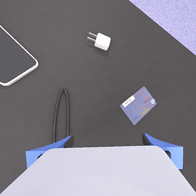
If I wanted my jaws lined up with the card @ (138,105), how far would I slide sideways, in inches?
I'd say 2.5 in to the right.
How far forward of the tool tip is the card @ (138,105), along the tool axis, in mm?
150 mm from the fingertips.
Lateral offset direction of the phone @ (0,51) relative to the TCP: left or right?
I'm going with left.
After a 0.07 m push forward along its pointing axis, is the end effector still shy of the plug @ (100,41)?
yes
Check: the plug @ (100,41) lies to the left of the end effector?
yes
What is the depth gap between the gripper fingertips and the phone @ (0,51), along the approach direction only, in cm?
The phone @ (0,51) is 7.8 cm ahead.
